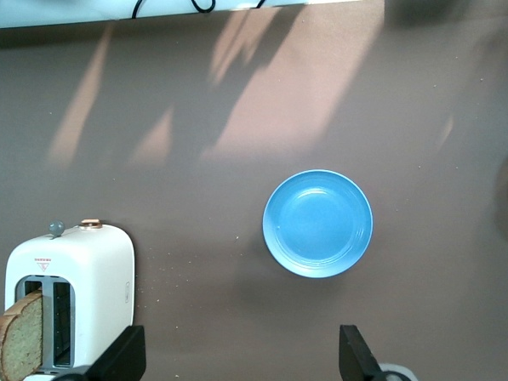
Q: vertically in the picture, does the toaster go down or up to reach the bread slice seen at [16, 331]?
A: Down
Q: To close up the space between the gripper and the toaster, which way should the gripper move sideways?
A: Left
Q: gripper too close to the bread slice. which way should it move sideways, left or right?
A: Right
